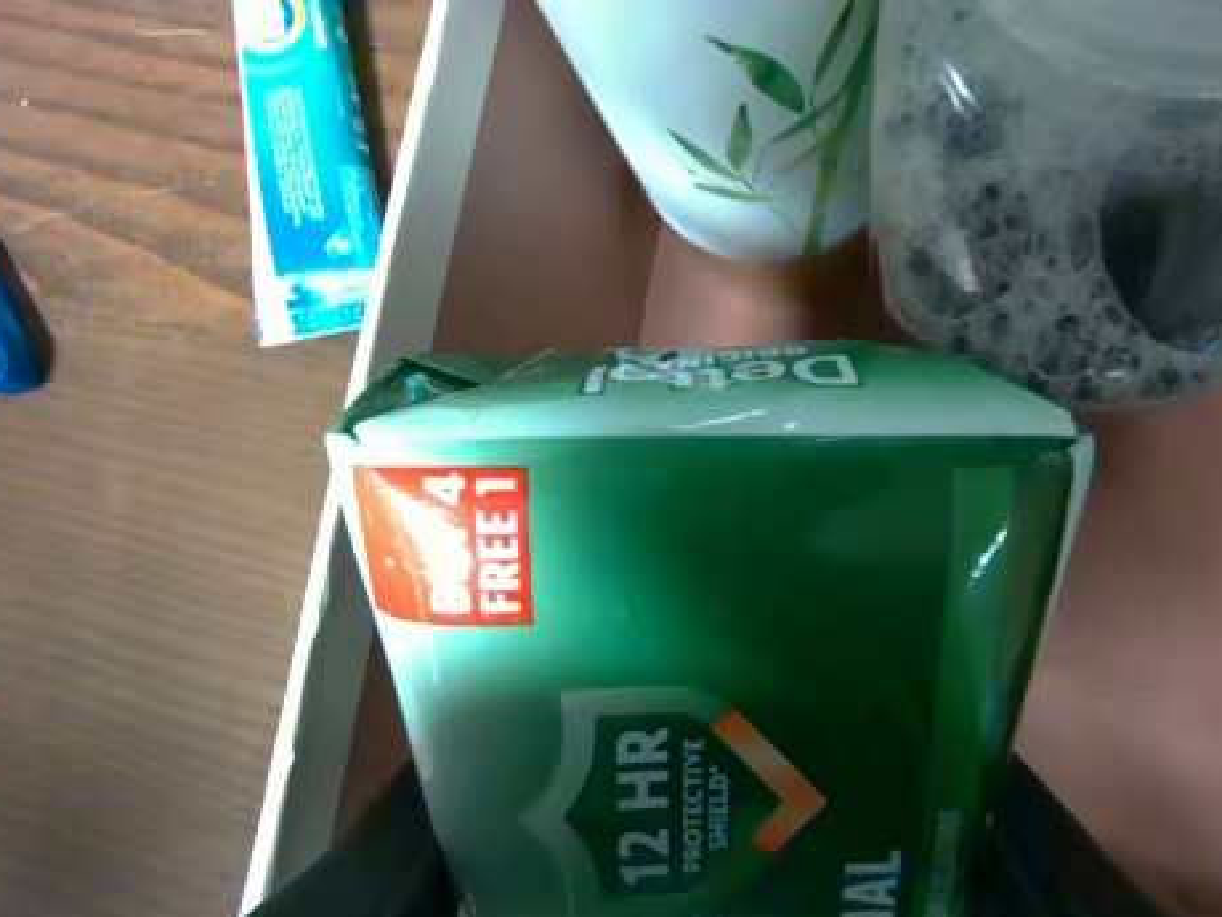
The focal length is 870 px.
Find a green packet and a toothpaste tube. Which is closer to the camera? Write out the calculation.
Green packet: pixel (710, 548), depth ≈ 6.2 cm
Toothpaste tube: pixel (309, 150), depth ≈ 18.4 cm
Comparison: 6.2 < 18.4
Answer: green packet
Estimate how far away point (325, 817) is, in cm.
9.1
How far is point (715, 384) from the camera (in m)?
0.068
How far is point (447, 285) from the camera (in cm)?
9.7
